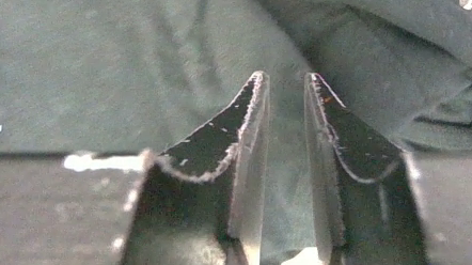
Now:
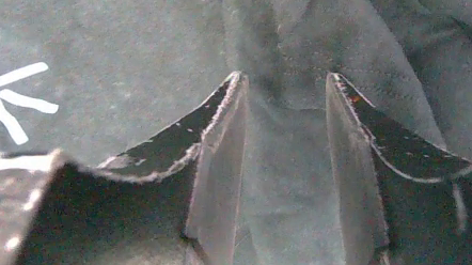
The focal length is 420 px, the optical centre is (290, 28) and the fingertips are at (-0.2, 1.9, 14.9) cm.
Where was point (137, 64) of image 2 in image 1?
[67, 79]
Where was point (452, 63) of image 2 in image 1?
[348, 43]
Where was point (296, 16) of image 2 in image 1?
[189, 23]
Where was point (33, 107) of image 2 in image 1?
out of view
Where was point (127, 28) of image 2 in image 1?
[52, 47]
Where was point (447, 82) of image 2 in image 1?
[346, 60]
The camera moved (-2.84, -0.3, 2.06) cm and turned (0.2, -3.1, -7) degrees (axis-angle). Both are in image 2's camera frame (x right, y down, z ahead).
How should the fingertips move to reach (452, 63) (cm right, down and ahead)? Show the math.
Same point in image 1: (348, 43)
Lens distortion: small
Without the rotation = (348, 43) rotated by (-0.2, 3.1, 7) degrees = (369, 53)
Disparity in x = 369 - 452 = -83 px
Pixels from centre = 369 - 290 = 79 px
Depth = (focal length · move right - pixels from centre · move ahead) / disparity = (420 · (-2.84) - 79 · 2.06) / (-83) = (-1192.8 - 162.74) / (-83) = -1355.54 / (-83) = 16.3 cm
Right of the camera = (x - centre x) · depth / focal length = (452 - 290) · 16.3 / 420 = 6.3 cm
Down from the camera = (y - centre y) · depth / focal length = (63 - 28) · 16.3 / 420 = 1.4 cm
From the fingertips = (right, down, depth) - fingertips = (6.3, 1.4, 16.3) - (-0.2, 1.9, 14.9) = (6.5, -0.5, 1.4) cm
Is that point where the fingertips would close? no
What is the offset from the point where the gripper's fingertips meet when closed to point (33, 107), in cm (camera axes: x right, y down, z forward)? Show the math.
Same point in image 1: out of view, so can't triangulate
Depth ≈ 16.0 cm
Right of the camera = (x - centre x) · depth / focal length = (33 - 290) · 16.0 / 420 = -9.8 cm
Down from the camera = (y - centre y) · depth / focal length = (107 - 28) · 16.0 / 420 = 3.0 cm
From the fingertips = (right, down, depth) - fingertips = (-9.8, 3.0, 16.0) - (-0.2, 1.9, 14.9) = (-9.6, 1.1, 1.1) cm
Is that point where the fingertips would close? no
